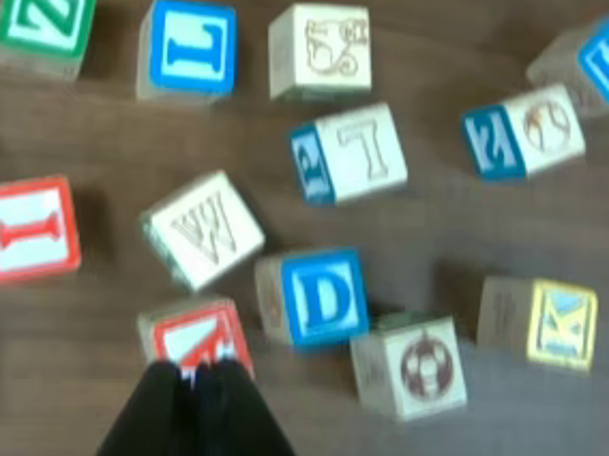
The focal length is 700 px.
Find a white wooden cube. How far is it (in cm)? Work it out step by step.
Position in the image: (202, 230)
Endpoints: (162, 256), (243, 204)
Size in the image = √((243 - 162)² + (256 - 204)²) = 96 px
True size ≈ 3.3 cm
Distance = focal length · true size / size in the image = 700 · 3.3 / 96 = 24.1 cm
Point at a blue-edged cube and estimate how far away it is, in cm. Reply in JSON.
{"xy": [597, 61], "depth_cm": 27.9}
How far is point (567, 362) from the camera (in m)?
0.26
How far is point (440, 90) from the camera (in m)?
0.30
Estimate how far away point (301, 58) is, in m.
0.25
